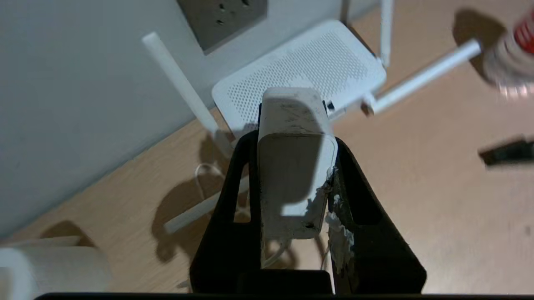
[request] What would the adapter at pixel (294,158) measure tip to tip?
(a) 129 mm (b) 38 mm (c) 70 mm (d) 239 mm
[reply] c
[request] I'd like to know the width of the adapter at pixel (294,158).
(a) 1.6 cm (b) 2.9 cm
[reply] b
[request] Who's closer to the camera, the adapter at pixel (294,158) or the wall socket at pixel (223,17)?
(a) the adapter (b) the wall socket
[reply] a
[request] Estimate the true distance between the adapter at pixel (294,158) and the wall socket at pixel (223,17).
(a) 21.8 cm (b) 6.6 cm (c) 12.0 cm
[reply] a
